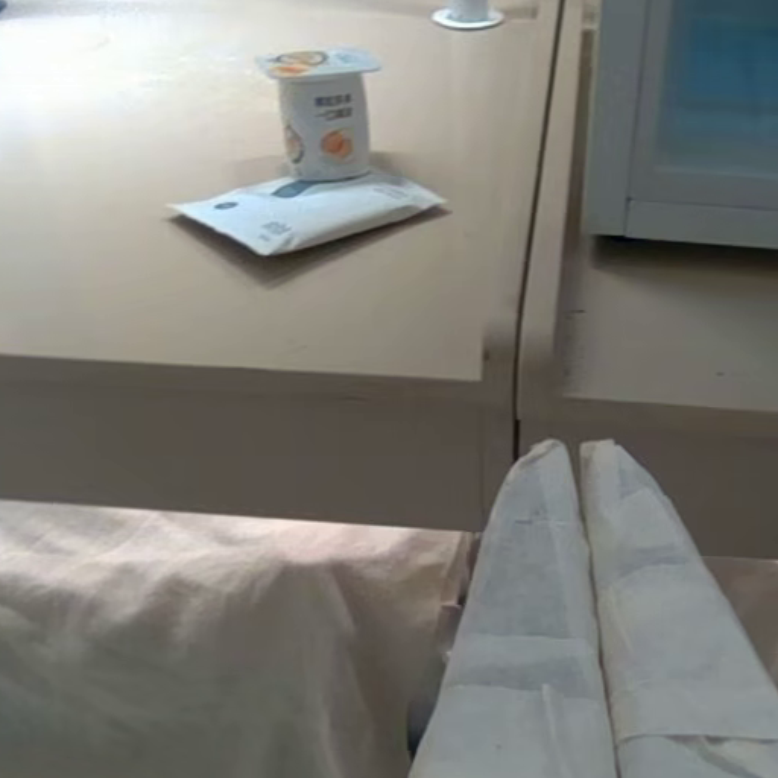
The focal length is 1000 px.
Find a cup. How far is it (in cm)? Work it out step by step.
Location: (325, 114)
Endpoints: (317, 51), (327, 179)
Apparent size = √((327 - 317)² + (179 - 51)²) = 128 px
True size ≈ 6.7 cm
Depth = focal length × true size / apparent size = 1000 × 6.7 / 128 = 52.3 cm
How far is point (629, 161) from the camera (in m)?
0.48
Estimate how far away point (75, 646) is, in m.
0.78
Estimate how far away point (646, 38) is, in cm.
44.1
